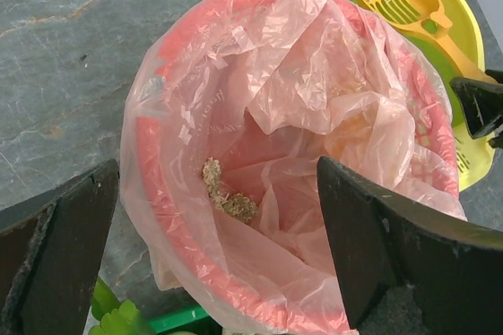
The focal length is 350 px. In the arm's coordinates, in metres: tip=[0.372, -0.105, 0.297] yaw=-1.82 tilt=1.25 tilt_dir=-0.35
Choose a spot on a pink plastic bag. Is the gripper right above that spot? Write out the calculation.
Pink plastic bag: at (276, 76)
Where the gripper would land: (182, 198)
Error right in the picture: about 0.082 m
Error up in the picture: about 0.109 m
Picture right, in the arm's axes = (cos(yaw), sin(yaw)) = (cos(-1.82), sin(-1.82)) = (-0.247, -0.969)
Picture up, in the arm's axes = (-sin(yaw), cos(yaw)) = (0.969, -0.247)
Move = error right * picture right + error up * picture up = 0.082 * (-0.247, -0.969) + 0.109 * (0.969, -0.247) = (0.085, -0.106) m
Goal = tip + move = (0.372, -0.105) + (0.085, -0.106) = (0.457, -0.211) m
Distance to move = sqrt(0.085^2 + (-0.106)^2) = 0.136 m
Lined up (within 0.02 m)? 0.136 >= 0.02, so no
